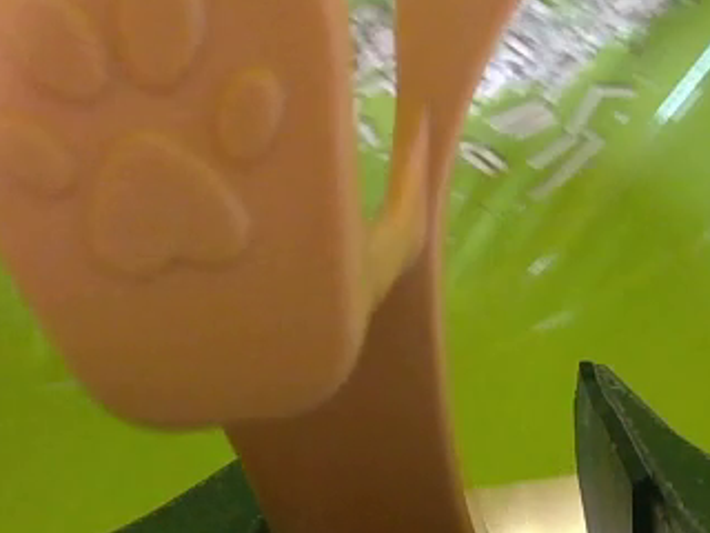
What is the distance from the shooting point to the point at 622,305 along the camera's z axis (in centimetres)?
20.6

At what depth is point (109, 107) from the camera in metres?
0.049

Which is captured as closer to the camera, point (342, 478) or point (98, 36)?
point (98, 36)

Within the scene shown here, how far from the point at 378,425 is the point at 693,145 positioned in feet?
0.456

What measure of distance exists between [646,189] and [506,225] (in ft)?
0.116

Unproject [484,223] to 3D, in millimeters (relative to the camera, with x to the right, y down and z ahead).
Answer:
(32, -11, 212)

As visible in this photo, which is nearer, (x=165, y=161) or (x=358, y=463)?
(x=165, y=161)

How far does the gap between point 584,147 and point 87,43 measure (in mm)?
164

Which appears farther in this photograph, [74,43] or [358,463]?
[358,463]

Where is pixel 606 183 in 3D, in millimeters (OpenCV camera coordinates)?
(61, -20, 204)

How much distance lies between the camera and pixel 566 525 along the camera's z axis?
16.7cm

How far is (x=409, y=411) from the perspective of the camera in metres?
0.076

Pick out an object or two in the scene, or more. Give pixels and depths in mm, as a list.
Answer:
- orange scoop (136,143): 49 mm

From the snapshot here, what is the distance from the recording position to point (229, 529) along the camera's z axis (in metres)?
0.084

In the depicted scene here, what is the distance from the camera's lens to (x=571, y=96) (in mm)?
180

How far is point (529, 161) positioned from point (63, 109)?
15.7 cm

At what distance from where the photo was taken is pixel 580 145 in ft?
0.638

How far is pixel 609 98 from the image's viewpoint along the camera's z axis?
0.602ft
